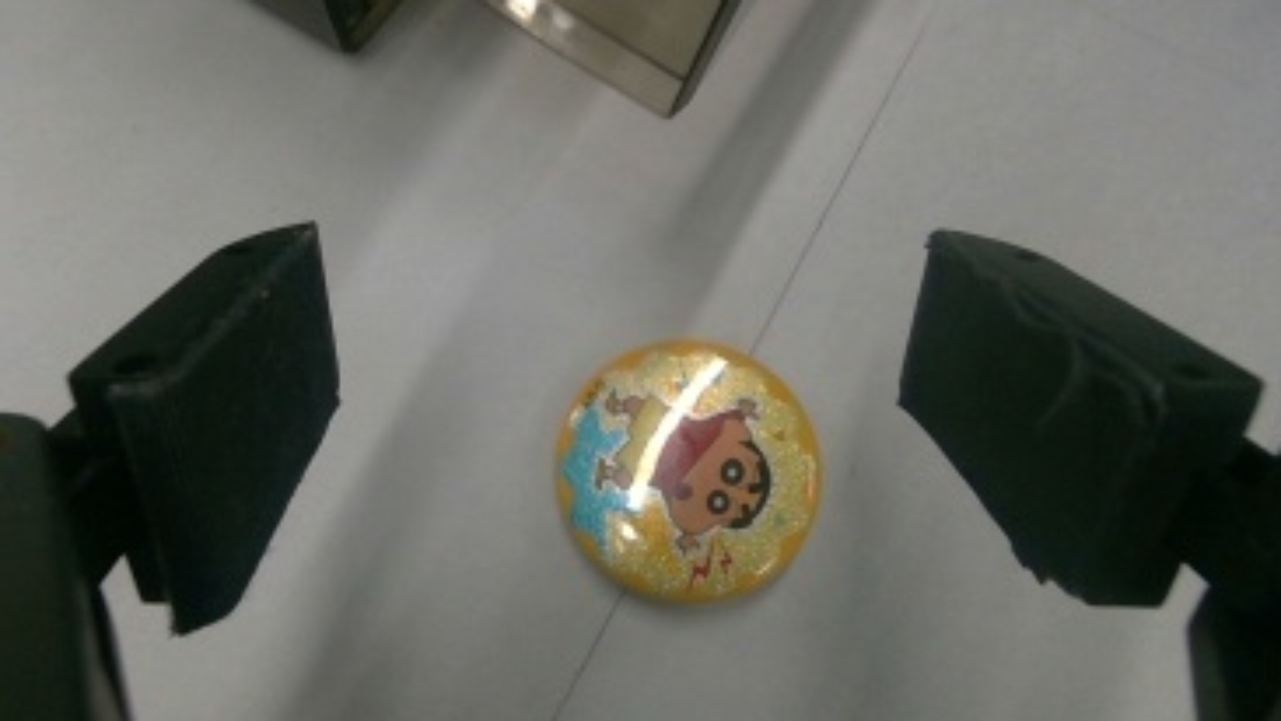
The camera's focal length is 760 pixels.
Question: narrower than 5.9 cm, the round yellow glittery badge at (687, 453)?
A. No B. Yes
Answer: B

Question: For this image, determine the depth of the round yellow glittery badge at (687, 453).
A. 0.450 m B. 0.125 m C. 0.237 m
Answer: B

